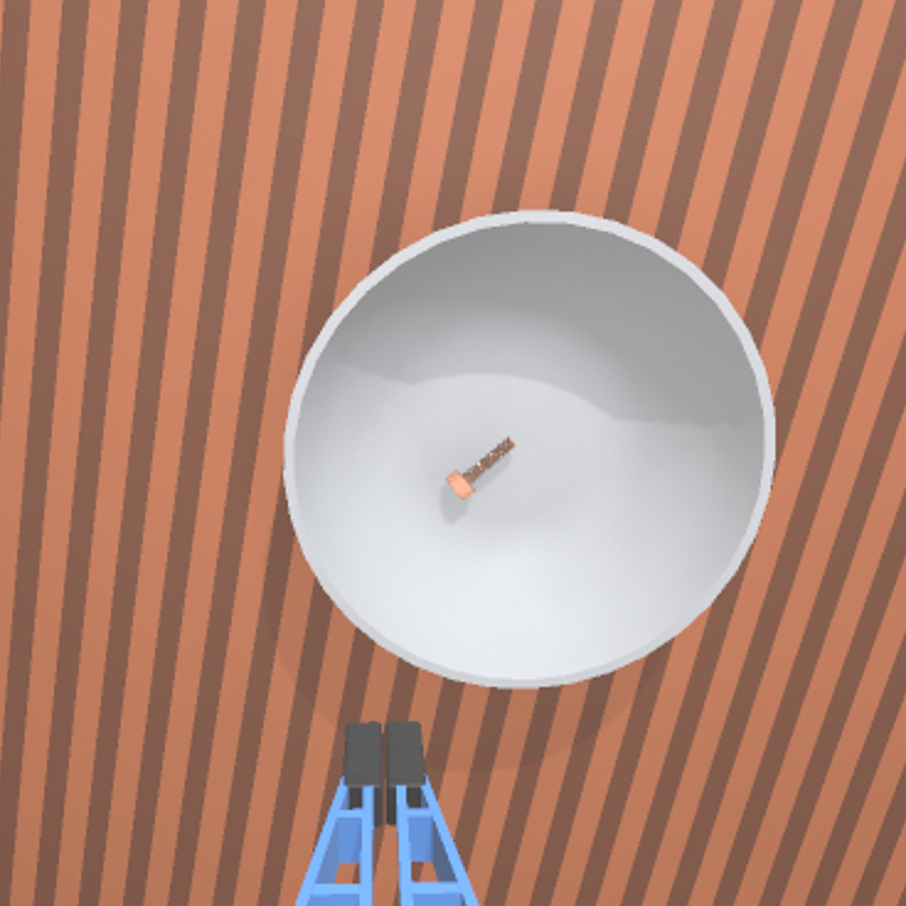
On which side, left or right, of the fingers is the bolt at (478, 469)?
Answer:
right
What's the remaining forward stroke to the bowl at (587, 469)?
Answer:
3.3in
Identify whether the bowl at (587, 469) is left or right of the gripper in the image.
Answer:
right
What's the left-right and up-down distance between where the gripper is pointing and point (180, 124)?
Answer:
2.5in left, 5.8in up
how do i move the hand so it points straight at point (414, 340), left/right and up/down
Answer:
0.4in right, 3.2in up
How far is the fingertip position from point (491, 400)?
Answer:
4.4in
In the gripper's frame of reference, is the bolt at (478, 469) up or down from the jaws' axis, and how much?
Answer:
1.6in up
